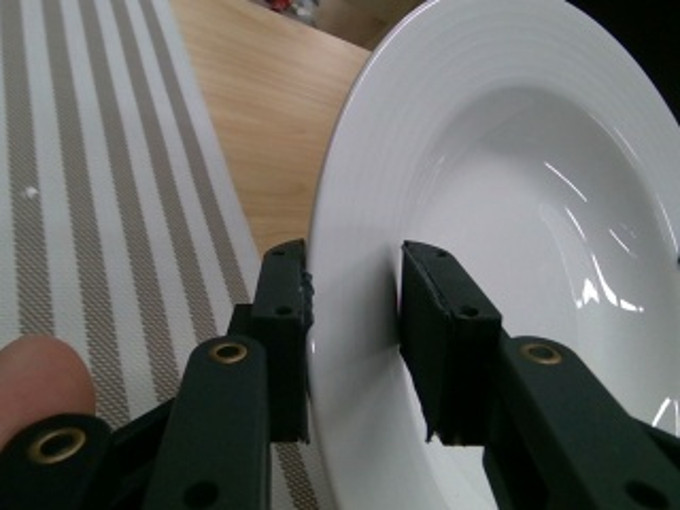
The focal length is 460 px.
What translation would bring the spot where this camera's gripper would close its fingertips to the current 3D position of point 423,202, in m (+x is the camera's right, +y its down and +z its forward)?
(0.021, -0.023, 0.024)

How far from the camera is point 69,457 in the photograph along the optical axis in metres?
0.051

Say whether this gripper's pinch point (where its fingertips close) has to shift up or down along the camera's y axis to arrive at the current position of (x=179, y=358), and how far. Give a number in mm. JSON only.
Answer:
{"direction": "down", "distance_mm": 37}

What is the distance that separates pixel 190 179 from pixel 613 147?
206 mm

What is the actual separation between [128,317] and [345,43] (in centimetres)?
43.8

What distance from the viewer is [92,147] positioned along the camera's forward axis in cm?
23.2

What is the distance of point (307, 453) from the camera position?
20.6 cm

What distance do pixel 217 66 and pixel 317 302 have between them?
0.312m

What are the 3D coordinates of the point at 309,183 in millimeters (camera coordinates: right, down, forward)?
(-22, -50, 328)

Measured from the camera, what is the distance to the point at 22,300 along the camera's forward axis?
0.171 meters

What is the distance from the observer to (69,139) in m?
0.227

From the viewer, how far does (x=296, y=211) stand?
0.988 ft

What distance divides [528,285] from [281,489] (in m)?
0.128

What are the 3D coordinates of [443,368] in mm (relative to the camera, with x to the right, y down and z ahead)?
(17, 18, 76)

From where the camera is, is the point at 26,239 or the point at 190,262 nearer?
the point at 26,239

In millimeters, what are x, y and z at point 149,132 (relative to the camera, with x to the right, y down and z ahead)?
(-111, -71, 263)

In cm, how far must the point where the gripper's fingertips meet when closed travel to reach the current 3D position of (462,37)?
7.3

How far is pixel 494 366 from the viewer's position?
0.241ft

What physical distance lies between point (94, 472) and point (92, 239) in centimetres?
17.9

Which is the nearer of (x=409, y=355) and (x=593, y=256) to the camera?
(x=409, y=355)

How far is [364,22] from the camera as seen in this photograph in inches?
82.68

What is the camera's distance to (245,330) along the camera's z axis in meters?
0.077

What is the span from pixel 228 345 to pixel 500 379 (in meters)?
0.041

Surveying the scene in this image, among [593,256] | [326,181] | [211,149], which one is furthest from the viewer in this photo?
[211,149]

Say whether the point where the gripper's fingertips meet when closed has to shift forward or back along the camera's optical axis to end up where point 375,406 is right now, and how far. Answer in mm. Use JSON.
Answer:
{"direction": "back", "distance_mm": 24}

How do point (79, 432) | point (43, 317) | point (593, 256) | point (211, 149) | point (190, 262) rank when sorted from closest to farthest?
point (79, 432)
point (43, 317)
point (593, 256)
point (190, 262)
point (211, 149)

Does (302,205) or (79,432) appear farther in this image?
(302,205)
